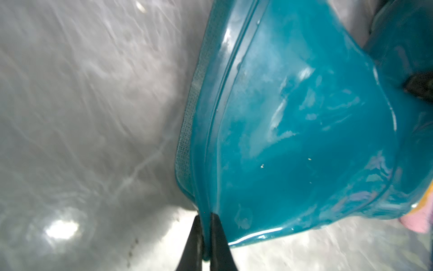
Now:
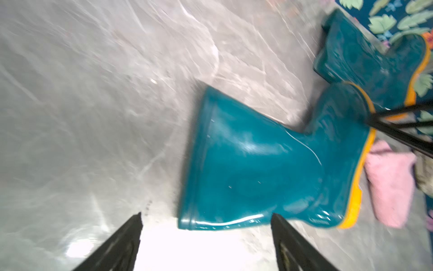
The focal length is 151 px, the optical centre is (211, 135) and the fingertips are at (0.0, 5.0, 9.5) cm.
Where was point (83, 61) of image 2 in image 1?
out of view
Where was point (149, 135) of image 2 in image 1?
[133, 119]
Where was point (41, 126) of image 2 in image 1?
out of view
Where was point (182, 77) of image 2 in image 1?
[195, 7]
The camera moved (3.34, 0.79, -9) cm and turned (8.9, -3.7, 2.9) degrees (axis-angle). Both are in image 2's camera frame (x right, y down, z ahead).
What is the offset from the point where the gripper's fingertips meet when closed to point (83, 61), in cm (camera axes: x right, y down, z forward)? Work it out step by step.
Match in image 1: out of view, so can't triangulate
Estimated depth ≈ 17.5 cm
Right of the camera ≈ -14.8 cm
Down from the camera ≈ -8.0 cm
Offset = (right, down, depth) - fingertips = (-14.8, -8.0, 17.5) - (0.0, 5.0, 9.5) = (-14.8, -13.0, 8.0) cm
If I closed now, would that point be between the fingertips? no
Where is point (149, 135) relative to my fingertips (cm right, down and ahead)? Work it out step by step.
Match in image 1: (133, 119)
Lens distortion: small
With the camera's turn undone = (133, 119) rotated by (-8.9, 3.7, -2.9) degrees = (145, 146)
Disparity in y = 146 - 135 = 11 px
Pixels from centre = 146 - 135 = 11 px
Depth = (focal length · move down - pixels from centre · move ahead) / disparity = (151 · 0.79 - 11 · (-9)) / 11 = (119.29 - (-99)) / 11 = 218.29 / 11 = 19.8 cm
Right of the camera = (x - centre x) · depth / focal length = (149 - 211) · 19.8 / 151 = -8.1 cm
Down from the camera = (y - centre y) · depth / focal length = (135 - 135) · 19.8 / 151 = 0.0 cm
Offset = (right, down, depth) - fingertips = (-8.1, 0.0, 19.8) - (0.0, 5.0, 9.5) = (-8.1, -5.0, 10.3) cm
If I closed now, would that point be between the fingertips? no
